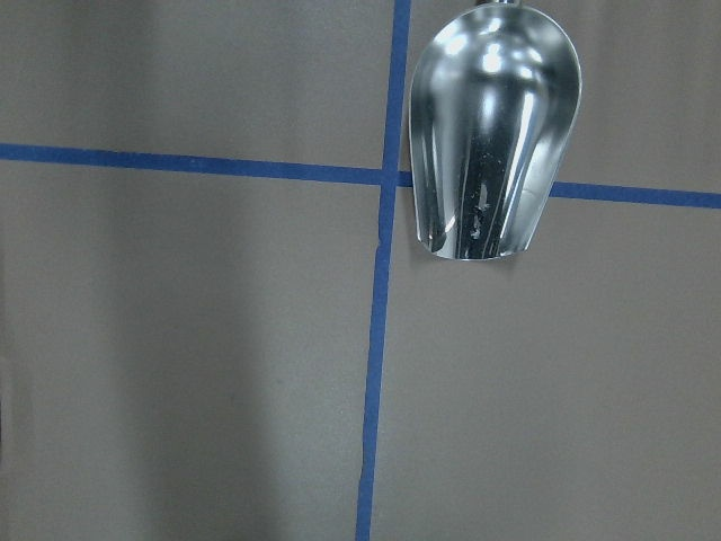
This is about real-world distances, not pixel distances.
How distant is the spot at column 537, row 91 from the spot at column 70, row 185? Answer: 0.284 meters
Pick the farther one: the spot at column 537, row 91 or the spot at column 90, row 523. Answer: the spot at column 90, row 523
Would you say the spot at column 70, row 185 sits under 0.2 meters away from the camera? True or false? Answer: false
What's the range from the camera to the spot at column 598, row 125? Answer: 0.335 meters
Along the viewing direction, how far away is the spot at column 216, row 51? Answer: 0.316 meters
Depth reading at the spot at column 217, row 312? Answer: 0.336 meters
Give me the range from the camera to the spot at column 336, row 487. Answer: 0.356 meters
